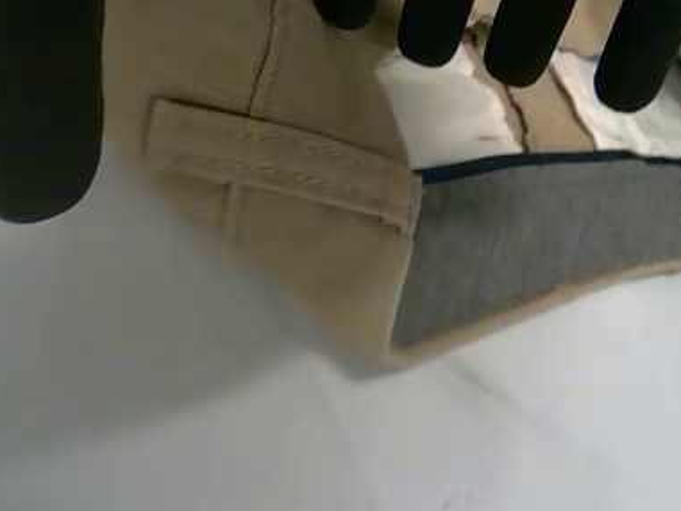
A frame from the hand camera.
Which of these is closer to the viewer: the waistband located at 563,243 or point 126,315?
a) point 126,315
b) the waistband located at 563,243
Answer:
a) point 126,315
So how far is point 592,258 from the waistband located at 563,243? [cm]
Answer:
1.2 cm
For this image, determine the depth of point 592,258.
a) 13.7 cm
b) 22.2 cm
Answer:
b) 22.2 cm
distance from camera to point 231,435?
a) 13.8 cm
b) 26.7 cm
c) 51.6 cm
d) 99.9 cm
Answer:
a) 13.8 cm
What depth would a depth sensor at the camera report for point 242,465?
a) 13.7 cm
b) 25.0 cm
c) 7.5 cm
d) 4.1 cm
Answer:
a) 13.7 cm
Please report the distance between the lens and point 302,333.
a) 15.5 cm
b) 32.8 cm
Answer:
a) 15.5 cm
How far does point 413,152 lie from the point of view of this shot?
a) 20.3 cm
b) 8.1 cm
c) 32.2 cm
d) 12.8 cm
Answer:
a) 20.3 cm
